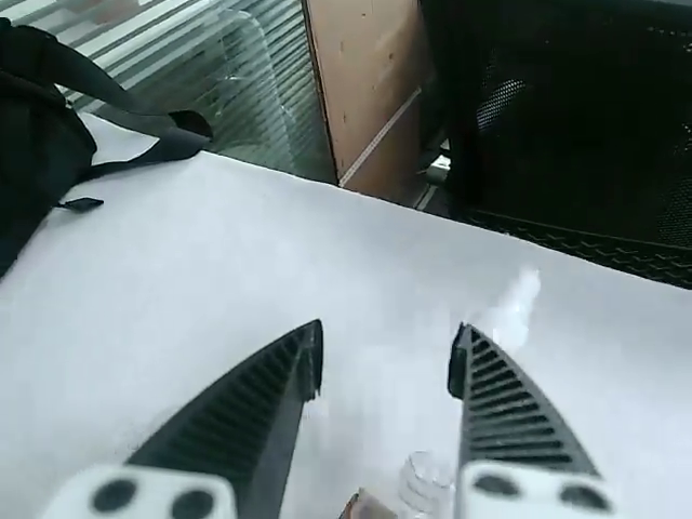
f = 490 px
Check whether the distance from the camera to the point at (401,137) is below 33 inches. No
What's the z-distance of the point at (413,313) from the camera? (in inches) Looks like 14.0 inches.
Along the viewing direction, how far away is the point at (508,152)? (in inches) Approximately 19.5 inches.
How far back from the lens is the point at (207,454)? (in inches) It's roughly 3.3 inches from the lens.
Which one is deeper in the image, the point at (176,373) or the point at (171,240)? The point at (171,240), it's more distant.
